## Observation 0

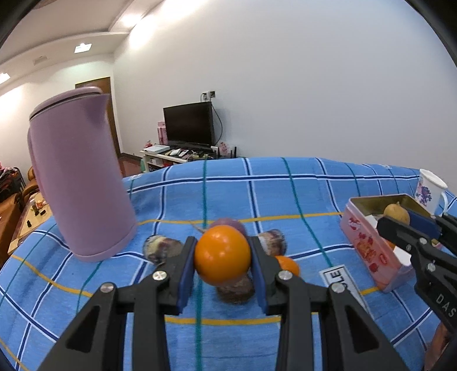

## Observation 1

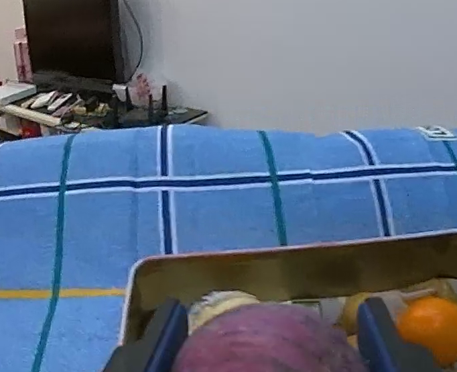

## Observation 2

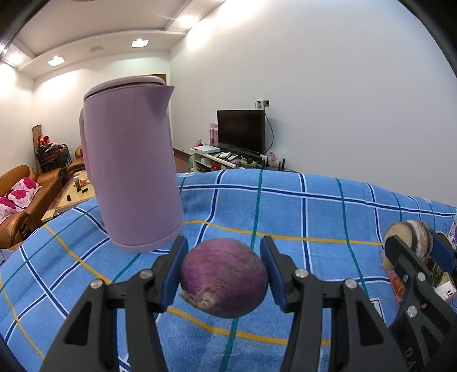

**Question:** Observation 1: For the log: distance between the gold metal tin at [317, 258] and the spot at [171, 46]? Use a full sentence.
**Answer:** The 3D distance between the gold metal tin at [317, 258] and the spot at [171, 46] comes to 1.518 metres.

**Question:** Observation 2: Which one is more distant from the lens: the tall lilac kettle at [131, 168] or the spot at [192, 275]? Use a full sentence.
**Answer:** Of the tall lilac kettle at [131, 168] and the spot at [192, 275], the one sitting further away is the tall lilac kettle at [131, 168].

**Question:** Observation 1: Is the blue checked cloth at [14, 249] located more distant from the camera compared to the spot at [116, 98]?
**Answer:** no

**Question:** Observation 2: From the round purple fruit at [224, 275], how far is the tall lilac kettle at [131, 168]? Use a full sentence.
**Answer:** Going straight from the round purple fruit at [224, 275] to the tall lilac kettle at [131, 168] covers 0.168 metres.

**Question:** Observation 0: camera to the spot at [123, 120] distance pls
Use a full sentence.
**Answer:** The camera is separated from the spot at [123, 120] by 3.244 metres.

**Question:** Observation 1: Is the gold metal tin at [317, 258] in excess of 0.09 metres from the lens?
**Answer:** yes

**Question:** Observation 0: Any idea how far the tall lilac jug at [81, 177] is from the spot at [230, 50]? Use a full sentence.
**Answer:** The vector from the tall lilac jug at [81, 177] to the spot at [230, 50] has a length of 1.720 metres.

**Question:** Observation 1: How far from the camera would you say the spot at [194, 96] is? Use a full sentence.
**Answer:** Along the camera's viewing axis, the spot at [194, 96] is 1.615 metres out.

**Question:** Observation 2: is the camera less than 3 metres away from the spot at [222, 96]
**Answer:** yes

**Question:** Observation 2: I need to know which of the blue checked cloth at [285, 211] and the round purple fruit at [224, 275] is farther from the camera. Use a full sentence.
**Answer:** Out of the blue checked cloth at [285, 211] and the round purple fruit at [224, 275], the one further from the camera is the blue checked cloth.

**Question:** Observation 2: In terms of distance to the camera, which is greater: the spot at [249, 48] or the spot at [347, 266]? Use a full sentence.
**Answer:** Depth comparison of the spot at [249, 48] and the spot at [347, 266]: the farther is the spot at [249, 48].

